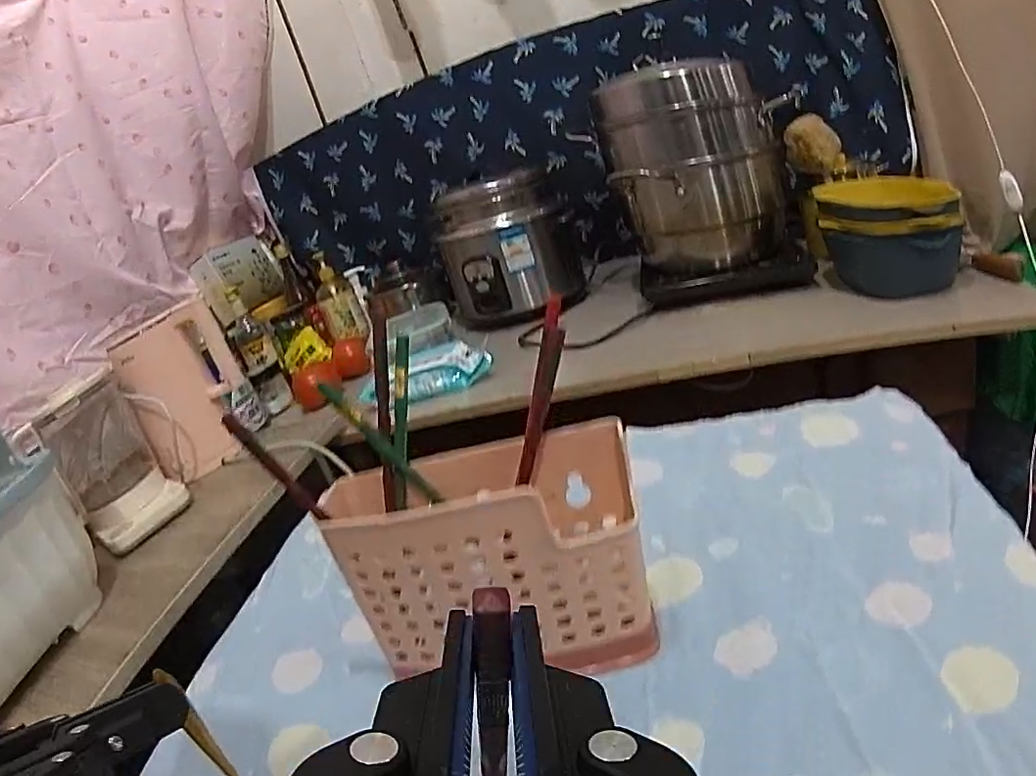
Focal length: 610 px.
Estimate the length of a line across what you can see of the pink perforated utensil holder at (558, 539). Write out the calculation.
Physical size ~ 18.1 cm
Edges: (352, 592), (639, 538)
Size in pixels = sqrt((639 - 352)**2 + (592 - 538)**2) = 292 px
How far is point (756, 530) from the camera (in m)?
0.446
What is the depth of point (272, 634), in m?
0.511
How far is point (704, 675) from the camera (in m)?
0.350
